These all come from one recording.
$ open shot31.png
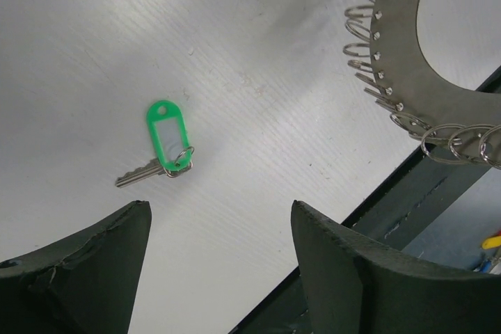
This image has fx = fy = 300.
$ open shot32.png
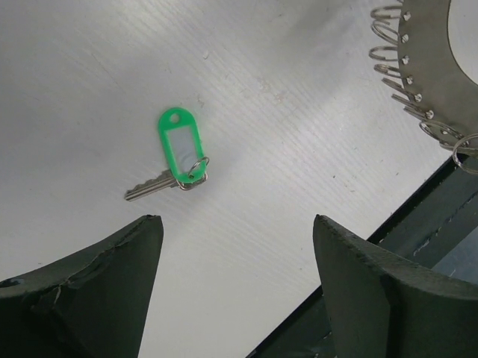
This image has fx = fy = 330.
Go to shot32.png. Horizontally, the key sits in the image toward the left.
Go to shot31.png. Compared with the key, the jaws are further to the right in the image.
